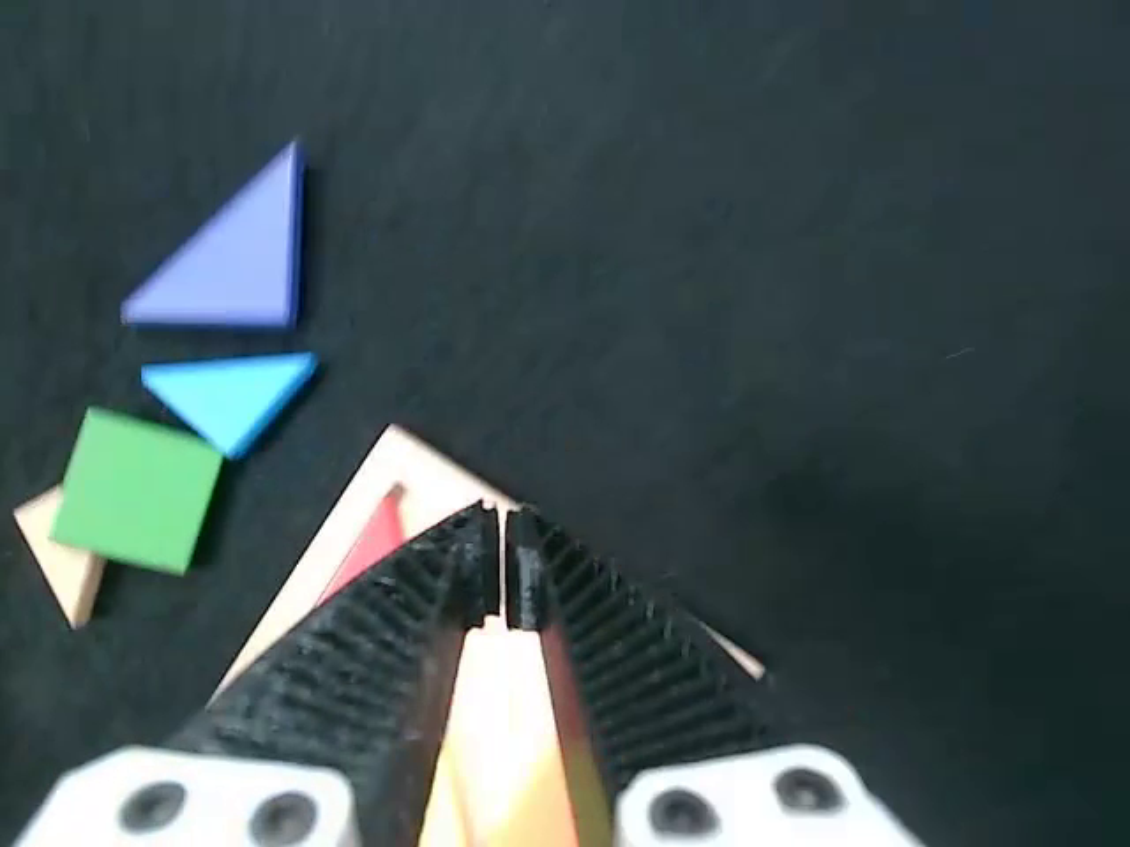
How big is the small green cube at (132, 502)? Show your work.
Physical span ≈ 3.9 cm
Opposite edges: (114, 558), (158, 424)
Span in the image = √((158 - 114)² + (558 - 424)²) = 141 px
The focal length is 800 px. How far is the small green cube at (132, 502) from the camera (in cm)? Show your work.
Distance from the camera = focal length · physical span / span in the image = 800 · 3.9 / 141 = 22.1 cm
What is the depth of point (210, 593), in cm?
23.3
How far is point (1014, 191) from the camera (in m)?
0.239
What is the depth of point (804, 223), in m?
0.240
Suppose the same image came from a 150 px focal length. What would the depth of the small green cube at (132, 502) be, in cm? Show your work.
Distance from the camera = focal length · physical span / span in the image = 150 · 3.9 / 141 = 4.1 cm
